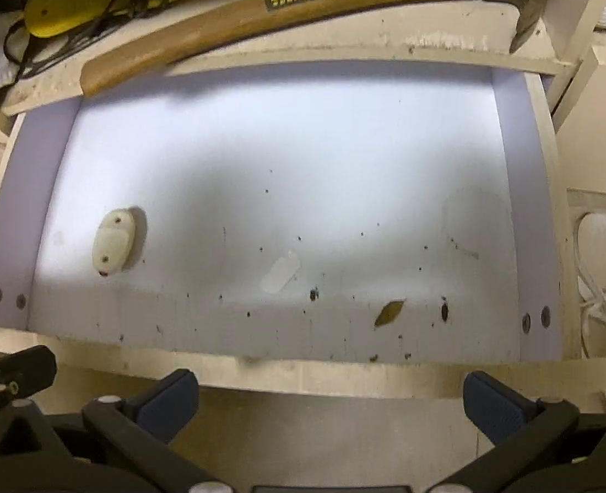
Give me the range from the camera to pixel (279, 255). Reply in plain English.
Answer:
The estimated depth of pixel (279, 255) from the camera is 301 mm.
Guess how far pixel (509, 229) is from the lens. Reply in plain English.
Answer:
Pixel (509, 229) has a depth from the camera of 279 mm.
Taking depth into account, what's the distance between pixel (279, 255) and pixel (509, 229)? Reply in plain English.
Answer:
Pixel (279, 255) and pixel (509, 229) sit about 173 mm from each other.
What's the camera depth reading for pixel (586, 128)? Reply in plain English.
Answer:
From the viewpoint of this photo, pixel (586, 128) is 236 mm away.
Along the viewing direction, how far away is pixel (448, 434)? Reply in plain English.
Answer:
The depth of pixel (448, 434) is 330 mm.
